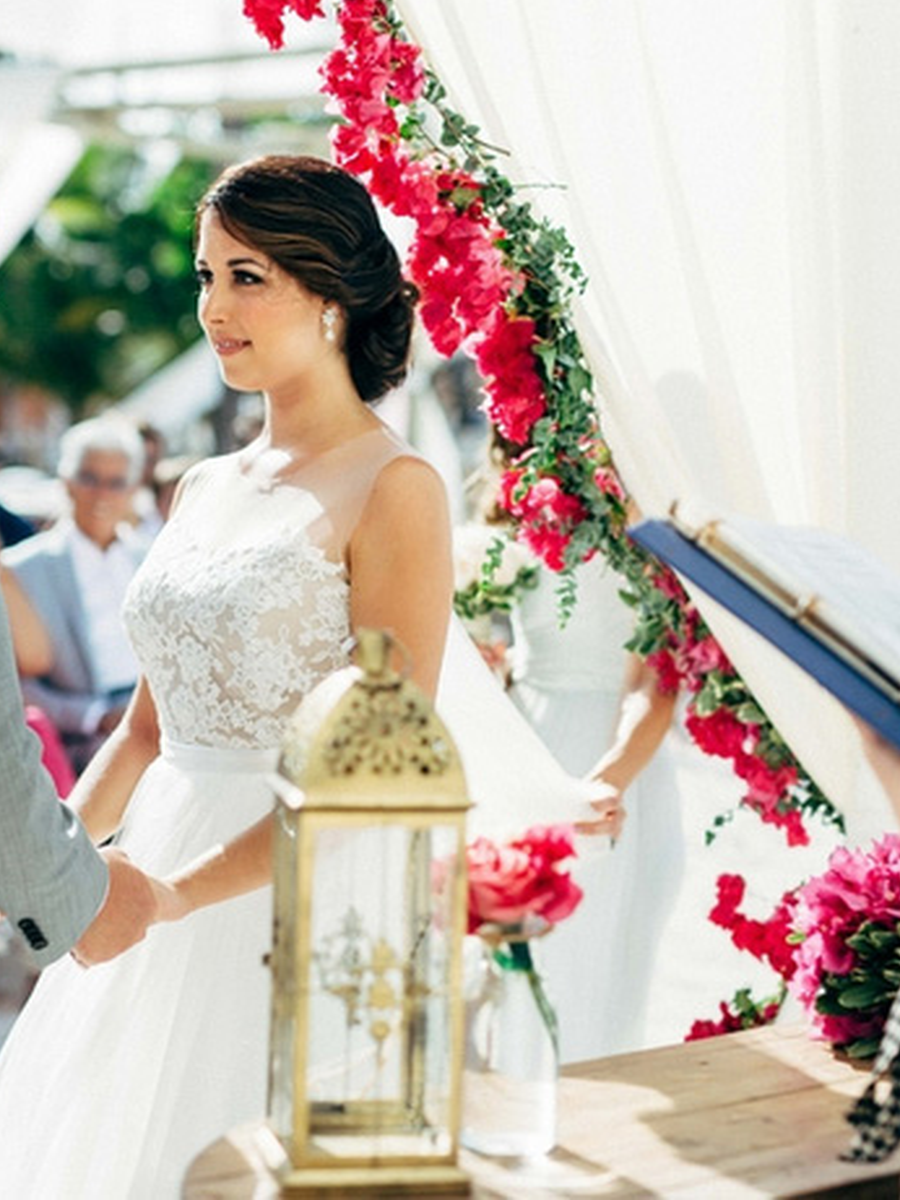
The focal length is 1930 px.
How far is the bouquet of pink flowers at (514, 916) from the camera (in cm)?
206.6
